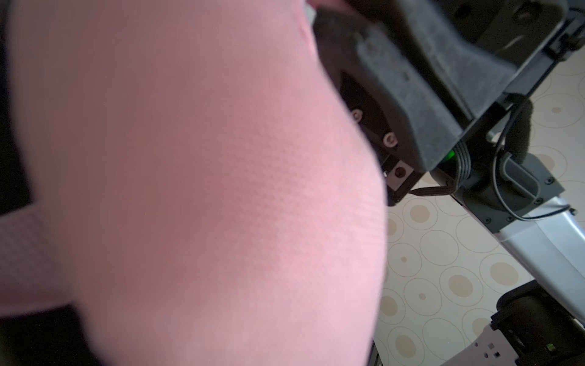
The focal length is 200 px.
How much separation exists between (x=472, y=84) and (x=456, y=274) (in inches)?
31.69

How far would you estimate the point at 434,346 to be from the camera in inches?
24.64

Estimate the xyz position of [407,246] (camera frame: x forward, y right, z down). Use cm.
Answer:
(71.6, 40.9, 20.9)

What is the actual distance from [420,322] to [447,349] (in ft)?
0.28

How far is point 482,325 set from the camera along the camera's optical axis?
1.940ft

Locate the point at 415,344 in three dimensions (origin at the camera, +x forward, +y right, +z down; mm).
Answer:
(647, 396, 482)

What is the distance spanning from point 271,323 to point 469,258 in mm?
831

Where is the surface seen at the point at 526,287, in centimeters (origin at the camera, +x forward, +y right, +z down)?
(27.5, 31.8, 13.2)

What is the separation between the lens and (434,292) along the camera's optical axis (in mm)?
655

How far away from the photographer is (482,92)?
0.06 metres

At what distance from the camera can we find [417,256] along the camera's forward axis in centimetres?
69.6

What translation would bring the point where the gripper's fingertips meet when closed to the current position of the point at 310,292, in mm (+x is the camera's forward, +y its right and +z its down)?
(-39, 5, -22)

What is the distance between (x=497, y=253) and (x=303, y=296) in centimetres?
84.5

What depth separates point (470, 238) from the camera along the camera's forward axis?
0.65 metres

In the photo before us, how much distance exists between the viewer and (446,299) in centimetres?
63.9

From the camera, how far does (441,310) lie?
638 mm

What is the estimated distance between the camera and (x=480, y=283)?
613mm

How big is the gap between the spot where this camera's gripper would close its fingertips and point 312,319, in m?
0.04

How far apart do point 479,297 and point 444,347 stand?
0.17 meters

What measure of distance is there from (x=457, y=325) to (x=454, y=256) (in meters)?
0.19
